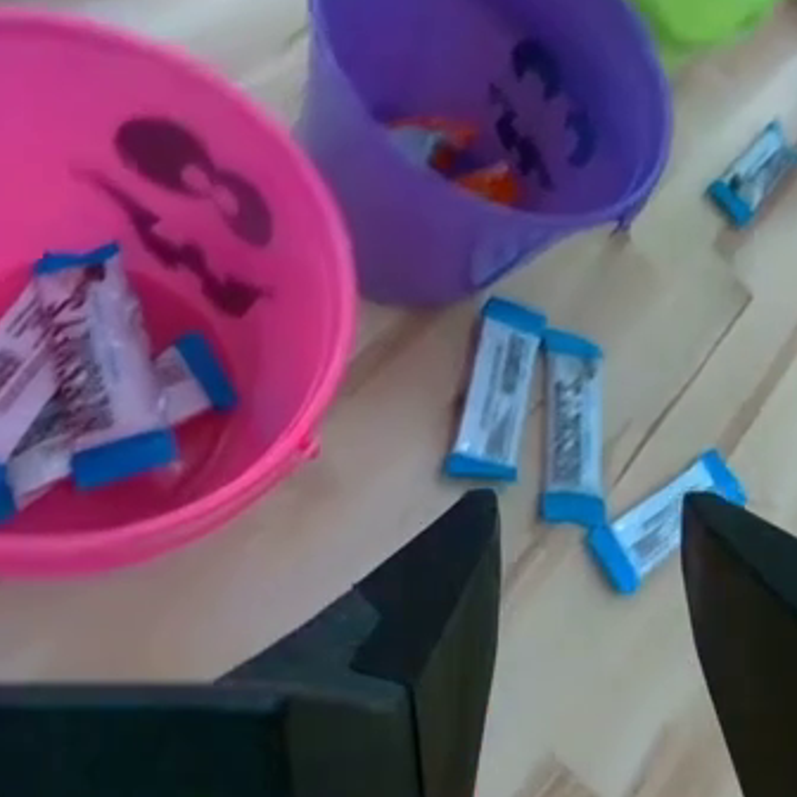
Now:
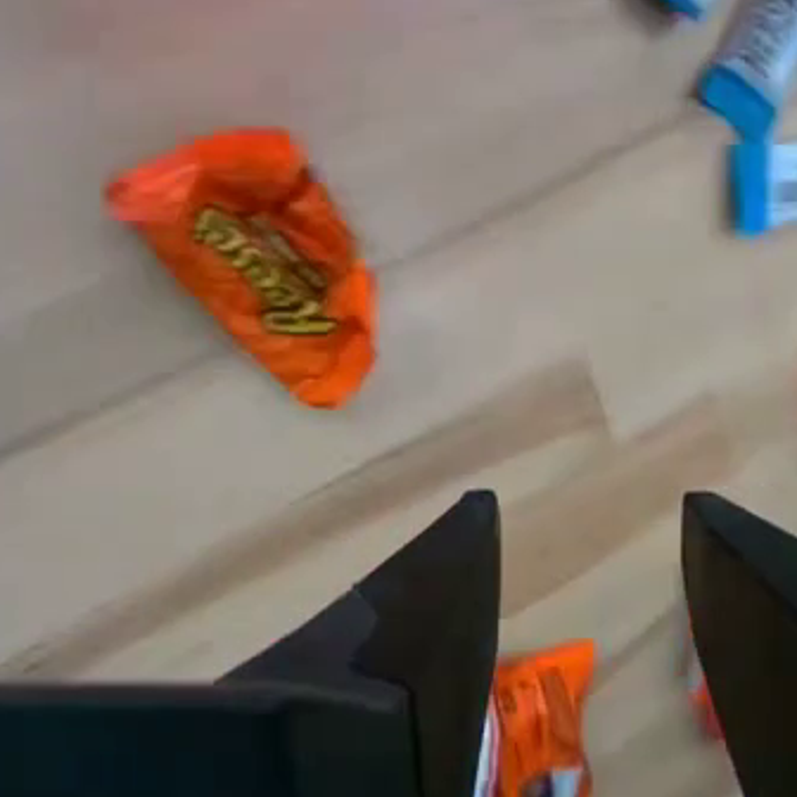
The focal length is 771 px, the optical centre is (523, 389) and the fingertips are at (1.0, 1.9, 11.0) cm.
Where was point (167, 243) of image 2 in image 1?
out of view
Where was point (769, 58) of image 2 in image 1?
[578, 469]
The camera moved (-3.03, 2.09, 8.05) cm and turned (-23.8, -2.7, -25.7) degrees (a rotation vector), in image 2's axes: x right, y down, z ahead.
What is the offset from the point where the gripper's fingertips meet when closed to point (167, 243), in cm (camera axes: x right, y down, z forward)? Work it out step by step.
In image 1: out of view, so can't triangulate
Estimated depth: about 19.8 cm
Right of the camera = (x - centre x) * depth / focal length = (167 - 523) * 19.8 / 771 = -9.1 cm
Down from the camera = (y - centre y) * depth / focal length = (243 - 389) * 19.8 / 771 = -3.7 cm
Offset = (right, down, depth) - fingertips = (-9.1, -3.7, 19.8) - (1.0, 1.9, 11.0) = (-10.1, -5.6, 8.8) cm
Between the fingers? no
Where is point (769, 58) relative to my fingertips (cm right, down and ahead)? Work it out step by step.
In image 1: (578, 469)
Lens distortion: small
With the camera's turn undone = (578, 469) rotated by (23.8, 2.7, 25.7) degrees = (648, 177)
Shift in x = 648 - 769 = -121 px
Pixels from centre = 648 - 523 = 125 px
Depth = (focal length * move right - pixels from centre * move ahead) / shift = (771 * (-3.03) - 125 * 8.05) / (-121) = (-2336.13 - 1006.25) / (-121) = -3342.38 / (-121) = 27.6 cm
Right of the camera = (x - centre x) * depth / focal length = (769 - 523) * 27.6 / 771 = 8.8 cm
Down from the camera = (y - centre y) * depth / focal length = (58 - 389) * 27.6 / 771 = -11.8 cm
Offset = (right, down, depth) - fingertips = (8.8, -11.8, 27.6) - (1.0, 1.9, 11.0) = (7.8, -13.7, 16.6) cm
Between the fingers? no
